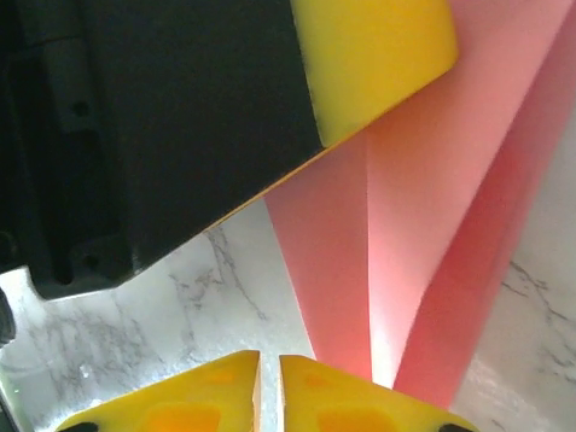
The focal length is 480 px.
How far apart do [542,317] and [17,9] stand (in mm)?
111

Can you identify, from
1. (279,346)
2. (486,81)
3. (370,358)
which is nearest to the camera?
(486,81)

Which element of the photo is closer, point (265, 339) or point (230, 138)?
point (230, 138)

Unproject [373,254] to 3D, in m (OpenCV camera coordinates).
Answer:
(0.021, 0.009, 0.116)

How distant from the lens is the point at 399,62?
0.076m

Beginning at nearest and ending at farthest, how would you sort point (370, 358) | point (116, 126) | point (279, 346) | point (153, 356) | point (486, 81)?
point (116, 126) < point (486, 81) < point (370, 358) < point (279, 346) < point (153, 356)

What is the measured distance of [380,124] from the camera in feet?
0.356

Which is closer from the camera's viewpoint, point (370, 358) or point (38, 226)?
point (38, 226)

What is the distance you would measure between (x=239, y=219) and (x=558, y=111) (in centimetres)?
9.2

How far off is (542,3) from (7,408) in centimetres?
43.8

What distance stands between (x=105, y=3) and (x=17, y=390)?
14.44 inches

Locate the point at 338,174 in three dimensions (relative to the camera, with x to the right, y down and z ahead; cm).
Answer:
(1.3, -1.1, 12.0)

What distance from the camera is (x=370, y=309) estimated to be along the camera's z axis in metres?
0.120

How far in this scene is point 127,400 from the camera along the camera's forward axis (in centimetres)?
7.1

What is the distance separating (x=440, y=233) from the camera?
10.3 cm

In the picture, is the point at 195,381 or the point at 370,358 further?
the point at 370,358

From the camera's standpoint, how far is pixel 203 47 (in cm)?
6.8

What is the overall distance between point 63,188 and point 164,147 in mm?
23

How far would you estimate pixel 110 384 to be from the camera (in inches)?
9.07

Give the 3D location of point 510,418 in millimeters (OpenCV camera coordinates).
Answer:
(45, 41, 99)

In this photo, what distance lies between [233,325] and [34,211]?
0.304ft

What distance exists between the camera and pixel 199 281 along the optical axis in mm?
168

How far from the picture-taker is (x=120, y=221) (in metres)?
0.076
